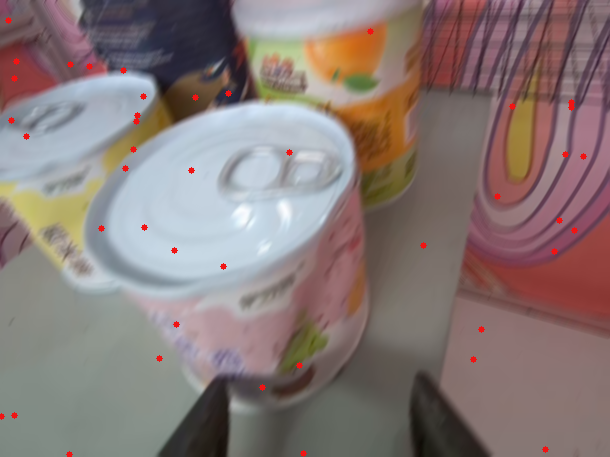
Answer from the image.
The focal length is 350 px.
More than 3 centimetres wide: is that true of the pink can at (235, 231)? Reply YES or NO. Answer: YES
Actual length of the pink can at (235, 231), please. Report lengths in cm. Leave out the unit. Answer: 9.4
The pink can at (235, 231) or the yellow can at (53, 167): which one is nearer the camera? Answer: pink can
